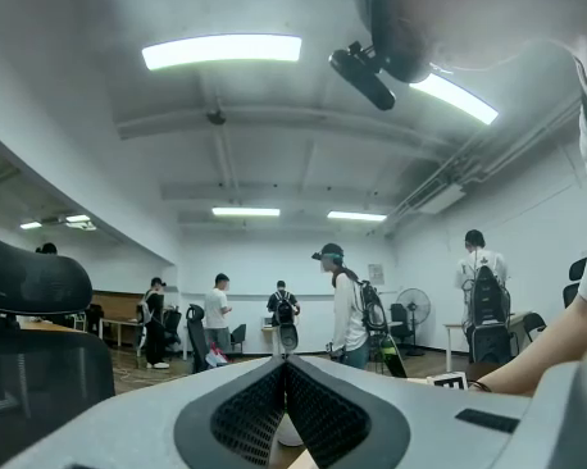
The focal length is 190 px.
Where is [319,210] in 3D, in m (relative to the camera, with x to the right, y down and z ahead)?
(0.603, -0.548, 4.453)

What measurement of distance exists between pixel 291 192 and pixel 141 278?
4.18 meters

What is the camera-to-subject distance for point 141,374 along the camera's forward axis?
6.545ft

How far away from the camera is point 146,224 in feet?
9.67

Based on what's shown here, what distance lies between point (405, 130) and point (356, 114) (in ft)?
2.37

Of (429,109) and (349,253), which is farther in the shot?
(349,253)

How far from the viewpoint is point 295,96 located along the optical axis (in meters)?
2.30

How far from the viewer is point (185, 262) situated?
4.26m

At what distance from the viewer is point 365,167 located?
3381 mm

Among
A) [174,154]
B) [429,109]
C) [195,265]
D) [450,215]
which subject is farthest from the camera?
[195,265]

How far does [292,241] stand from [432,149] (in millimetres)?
3441

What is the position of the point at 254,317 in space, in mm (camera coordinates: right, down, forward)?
(-882, 1877, 4074)

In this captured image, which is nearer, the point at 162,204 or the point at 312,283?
the point at 162,204

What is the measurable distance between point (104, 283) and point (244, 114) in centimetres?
532.6

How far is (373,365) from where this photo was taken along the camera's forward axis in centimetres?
302.5

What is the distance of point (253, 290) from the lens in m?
4.26

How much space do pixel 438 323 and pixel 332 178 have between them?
367.6cm

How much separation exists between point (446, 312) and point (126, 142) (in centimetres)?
637.4

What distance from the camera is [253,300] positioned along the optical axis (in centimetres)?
420.2

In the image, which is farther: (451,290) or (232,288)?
(232,288)

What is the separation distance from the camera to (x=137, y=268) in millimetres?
3990

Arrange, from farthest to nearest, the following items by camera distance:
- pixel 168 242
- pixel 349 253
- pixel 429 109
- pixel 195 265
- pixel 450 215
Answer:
pixel 349 253 > pixel 195 265 > pixel 168 242 > pixel 450 215 > pixel 429 109

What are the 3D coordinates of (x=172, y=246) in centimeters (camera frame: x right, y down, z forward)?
(-273.9, 22.1, 391.5)
